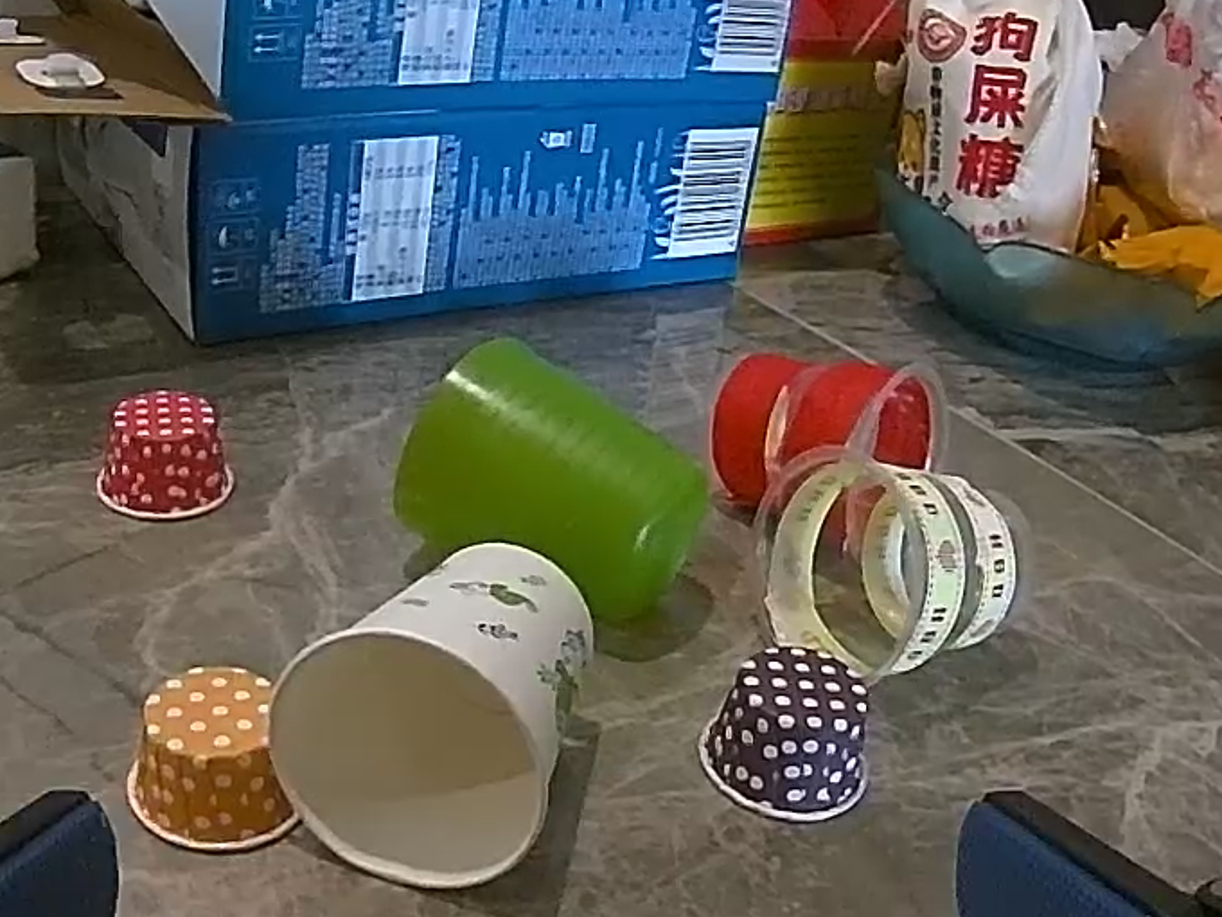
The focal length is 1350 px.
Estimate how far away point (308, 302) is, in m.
0.603
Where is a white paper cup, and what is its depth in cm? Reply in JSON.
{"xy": [437, 727], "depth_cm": 31.2}
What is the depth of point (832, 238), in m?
0.817
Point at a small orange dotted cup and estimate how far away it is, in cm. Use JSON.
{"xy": [212, 763], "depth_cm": 32.4}
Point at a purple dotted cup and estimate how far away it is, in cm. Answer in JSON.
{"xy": [791, 730], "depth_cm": 36.1}
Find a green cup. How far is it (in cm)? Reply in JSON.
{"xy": [554, 475], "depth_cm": 41.6}
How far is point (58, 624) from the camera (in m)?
0.405
